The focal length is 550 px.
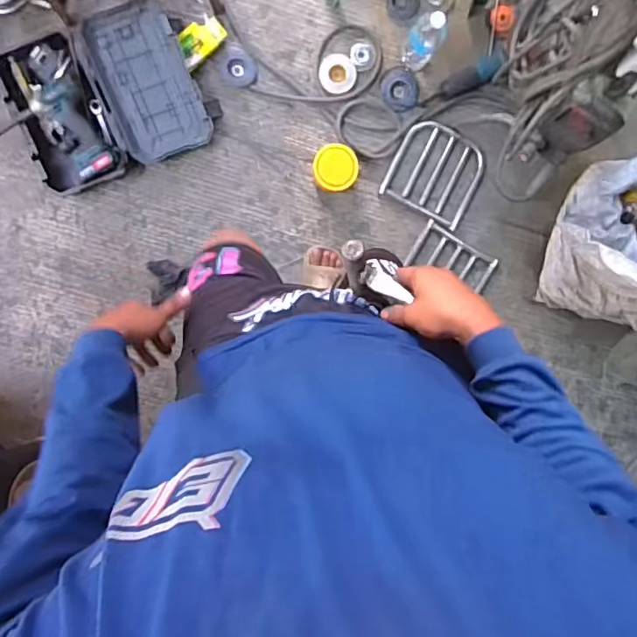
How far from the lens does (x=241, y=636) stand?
21.3cm

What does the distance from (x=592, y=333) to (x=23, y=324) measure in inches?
64.65

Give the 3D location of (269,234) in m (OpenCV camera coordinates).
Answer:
(-0.136, -0.233, 1.514)

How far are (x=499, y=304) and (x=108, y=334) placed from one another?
4.146ft

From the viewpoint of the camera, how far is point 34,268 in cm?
150.7

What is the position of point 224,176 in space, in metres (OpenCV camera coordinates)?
(-0.260, -0.393, 1.516)

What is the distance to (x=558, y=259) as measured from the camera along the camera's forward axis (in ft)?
5.048

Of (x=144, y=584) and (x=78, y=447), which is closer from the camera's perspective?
(x=144, y=584)

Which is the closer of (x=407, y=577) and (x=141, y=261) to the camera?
(x=407, y=577)

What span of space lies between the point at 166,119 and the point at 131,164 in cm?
15.1

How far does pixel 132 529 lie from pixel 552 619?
18.9 centimetres

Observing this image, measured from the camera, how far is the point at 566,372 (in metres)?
1.655

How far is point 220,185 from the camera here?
152.5 cm

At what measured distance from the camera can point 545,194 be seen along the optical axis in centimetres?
151.9

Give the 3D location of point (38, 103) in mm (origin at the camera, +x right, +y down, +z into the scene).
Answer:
(-694, -531, 1357)

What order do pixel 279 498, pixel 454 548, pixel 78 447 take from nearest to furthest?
pixel 454 548 < pixel 279 498 < pixel 78 447

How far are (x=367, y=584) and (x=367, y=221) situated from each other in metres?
1.392

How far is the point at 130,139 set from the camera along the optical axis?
1428 mm

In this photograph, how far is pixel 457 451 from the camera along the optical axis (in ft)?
0.976

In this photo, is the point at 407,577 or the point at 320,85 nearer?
the point at 407,577

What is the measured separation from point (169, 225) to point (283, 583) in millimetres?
1403

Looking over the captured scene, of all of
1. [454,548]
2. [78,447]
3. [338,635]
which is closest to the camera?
[338,635]

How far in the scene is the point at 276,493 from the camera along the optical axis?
0.266 m
